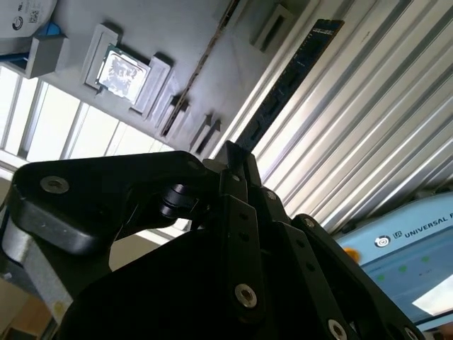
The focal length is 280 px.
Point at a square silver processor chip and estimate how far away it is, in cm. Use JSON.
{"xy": [123, 74], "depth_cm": 23.9}
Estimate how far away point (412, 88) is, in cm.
26.5
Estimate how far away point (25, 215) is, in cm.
6.6
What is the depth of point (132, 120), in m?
0.269
